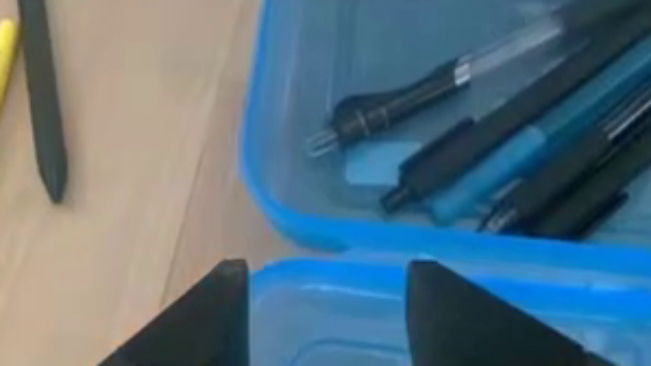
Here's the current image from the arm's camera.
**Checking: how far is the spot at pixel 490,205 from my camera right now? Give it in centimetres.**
23.0

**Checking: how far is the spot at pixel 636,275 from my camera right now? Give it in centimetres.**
19.1

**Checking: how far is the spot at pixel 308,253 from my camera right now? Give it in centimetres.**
22.3

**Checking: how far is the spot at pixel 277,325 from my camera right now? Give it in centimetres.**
21.0

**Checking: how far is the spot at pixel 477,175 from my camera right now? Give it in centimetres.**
23.1

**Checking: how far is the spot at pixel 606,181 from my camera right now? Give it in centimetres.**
22.8

